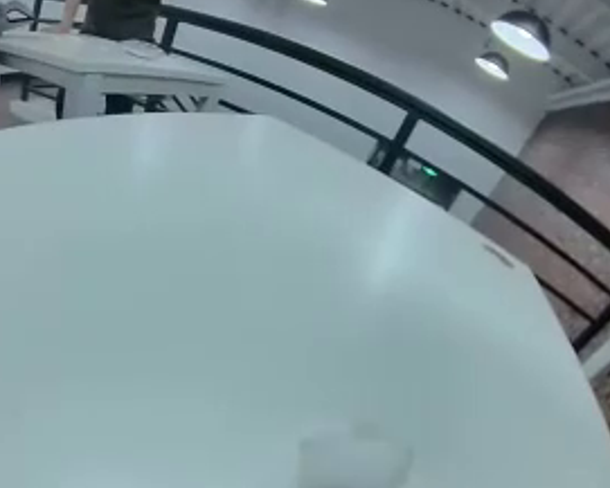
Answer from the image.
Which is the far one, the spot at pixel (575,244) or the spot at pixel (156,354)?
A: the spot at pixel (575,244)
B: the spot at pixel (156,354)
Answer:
A
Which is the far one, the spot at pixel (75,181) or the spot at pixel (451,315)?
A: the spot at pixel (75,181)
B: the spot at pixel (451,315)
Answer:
B
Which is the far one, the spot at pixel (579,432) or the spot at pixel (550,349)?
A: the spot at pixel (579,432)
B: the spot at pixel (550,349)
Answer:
B
